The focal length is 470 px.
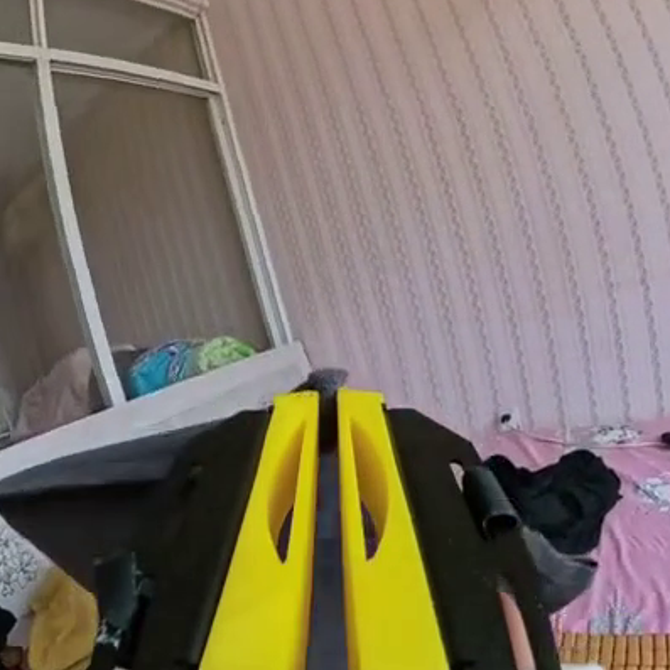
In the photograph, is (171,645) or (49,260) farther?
(49,260)

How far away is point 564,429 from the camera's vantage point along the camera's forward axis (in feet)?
4.83

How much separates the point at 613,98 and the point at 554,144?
0.797 feet

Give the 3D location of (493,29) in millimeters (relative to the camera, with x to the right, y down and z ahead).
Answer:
(520, -1017, 1349)

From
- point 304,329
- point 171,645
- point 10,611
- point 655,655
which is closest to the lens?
point 171,645

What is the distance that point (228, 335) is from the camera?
6.456ft

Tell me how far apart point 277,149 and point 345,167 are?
329mm

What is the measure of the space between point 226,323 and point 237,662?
1.97 m

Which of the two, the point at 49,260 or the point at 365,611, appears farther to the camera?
the point at 49,260

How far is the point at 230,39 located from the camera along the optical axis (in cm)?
186.7

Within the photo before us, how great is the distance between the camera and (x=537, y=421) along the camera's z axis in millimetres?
1548

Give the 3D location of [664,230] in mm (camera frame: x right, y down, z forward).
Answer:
(1002, -343, 1236)

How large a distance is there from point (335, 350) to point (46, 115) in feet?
4.50

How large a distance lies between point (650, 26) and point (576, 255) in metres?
0.79

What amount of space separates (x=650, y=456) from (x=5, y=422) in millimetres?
1799

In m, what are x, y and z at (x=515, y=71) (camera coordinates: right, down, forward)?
(0.581, -0.862, 1.356)

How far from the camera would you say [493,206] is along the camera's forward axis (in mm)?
1503

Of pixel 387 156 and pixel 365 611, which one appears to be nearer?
pixel 365 611

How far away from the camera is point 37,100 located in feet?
4.18

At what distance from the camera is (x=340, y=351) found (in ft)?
6.31

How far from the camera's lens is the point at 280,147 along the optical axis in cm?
185.8

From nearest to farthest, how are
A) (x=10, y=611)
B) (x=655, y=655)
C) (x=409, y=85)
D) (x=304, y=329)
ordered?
(x=655, y=655) < (x=10, y=611) < (x=409, y=85) < (x=304, y=329)

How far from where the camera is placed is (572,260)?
1.40m
